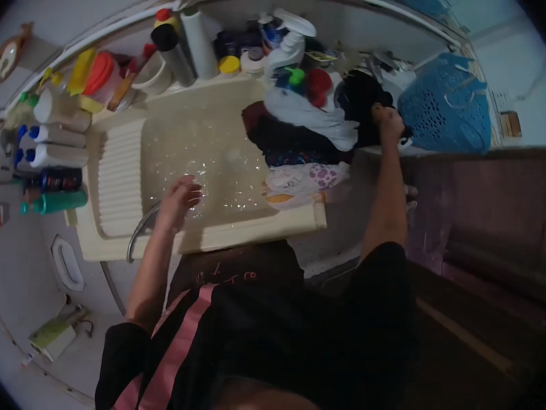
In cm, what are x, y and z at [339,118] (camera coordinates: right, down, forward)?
(16.3, -21.0, 46.4)

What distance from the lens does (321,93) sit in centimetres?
53.2

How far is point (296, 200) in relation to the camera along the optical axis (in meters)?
0.536

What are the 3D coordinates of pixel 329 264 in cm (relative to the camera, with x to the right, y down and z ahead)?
(40.7, 42.1, 141.8)

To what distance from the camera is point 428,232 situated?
4.865 ft

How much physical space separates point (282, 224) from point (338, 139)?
0.264 metres

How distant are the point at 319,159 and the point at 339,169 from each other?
0.058m

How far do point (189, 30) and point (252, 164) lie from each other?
42.6 centimetres

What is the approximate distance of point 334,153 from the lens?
0.523 meters

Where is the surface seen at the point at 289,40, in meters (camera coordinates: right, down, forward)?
(0.037, -0.334, 0.329)

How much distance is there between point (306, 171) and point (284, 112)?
5.74 inches

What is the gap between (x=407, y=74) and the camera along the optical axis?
61.5 centimetres

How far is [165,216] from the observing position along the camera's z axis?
0.365m

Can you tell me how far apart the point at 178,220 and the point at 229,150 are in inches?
11.98

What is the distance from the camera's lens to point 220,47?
415 millimetres

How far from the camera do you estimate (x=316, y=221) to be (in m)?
0.565

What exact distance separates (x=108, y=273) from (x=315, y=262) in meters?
1.525

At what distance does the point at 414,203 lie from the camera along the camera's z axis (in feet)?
4.594
